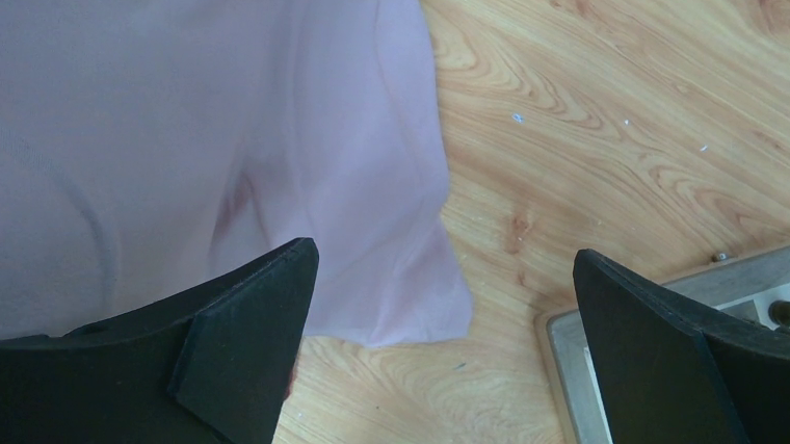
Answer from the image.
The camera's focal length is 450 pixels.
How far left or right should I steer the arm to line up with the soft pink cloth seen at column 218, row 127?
9.4 cm left
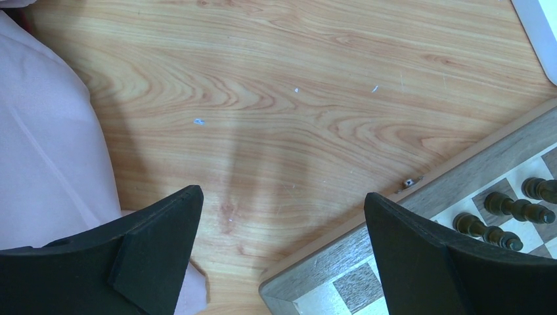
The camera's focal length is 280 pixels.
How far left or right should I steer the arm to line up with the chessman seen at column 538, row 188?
18.1 cm right
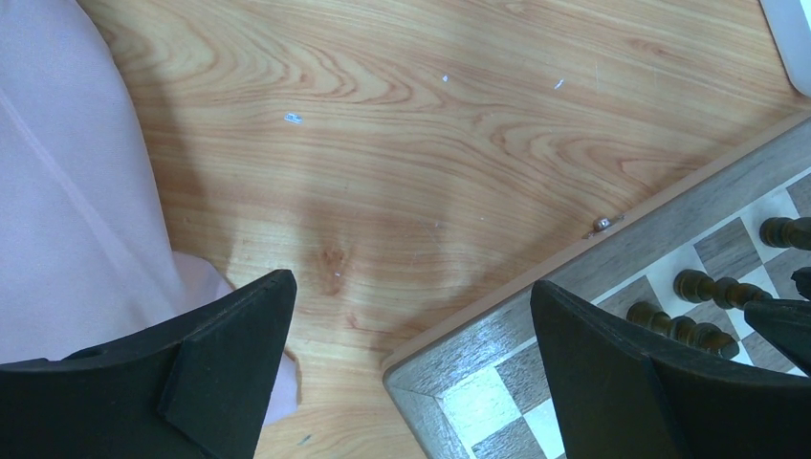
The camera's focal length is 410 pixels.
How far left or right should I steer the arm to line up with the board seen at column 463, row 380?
2.6 cm right
